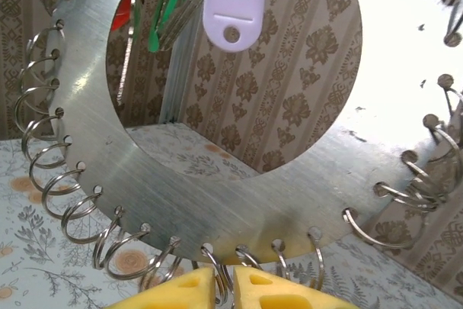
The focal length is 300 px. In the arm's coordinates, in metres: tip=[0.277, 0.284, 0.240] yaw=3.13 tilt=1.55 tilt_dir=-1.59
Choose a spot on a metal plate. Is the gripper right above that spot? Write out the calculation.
Metal plate: pixel (250, 212)
Going straight down, the gripper lands at: (225, 280)
Error right in the picture ≈ 0.003 m
Error up in the picture ≈ 0.010 m
Picture right, in the arm's axes = (cos(yaw), sin(yaw)) = (cos(3.13), sin(3.13)) = (-1.000, 0.012)
Picture up, in the arm's axes = (-sin(yaw), cos(yaw)) = (-0.012, -1.000)
Move = error right · picture right + error up · picture up = 0.003 · (-1.000, 0.012) + 0.010 · (-0.012, -1.000) = (-0.003, -0.010) m
Target = tip + move = (0.277, 0.284) + (-0.003, -0.010) = (0.274, 0.274) m
Length of the move = √((-0.003)² + (-0.010)²) = 0.010 m
Lined up (within 0.02 m)? 0.010 < 0.02, so yes
